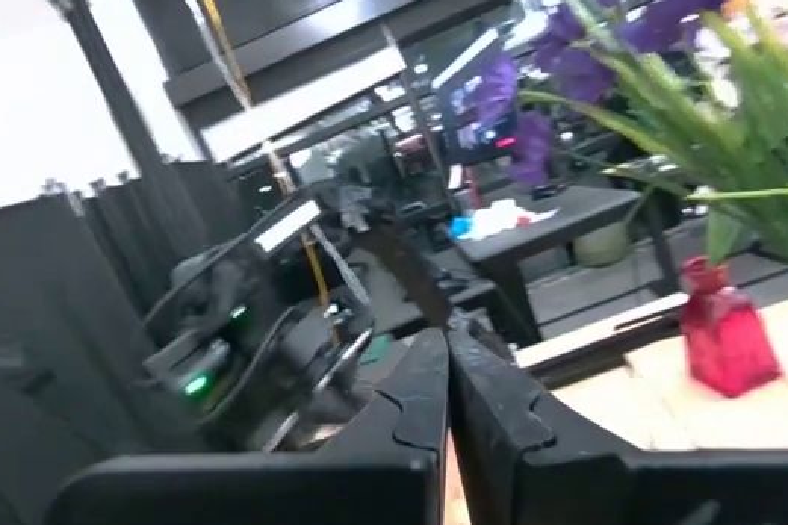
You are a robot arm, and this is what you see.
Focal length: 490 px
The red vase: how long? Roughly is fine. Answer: 12cm
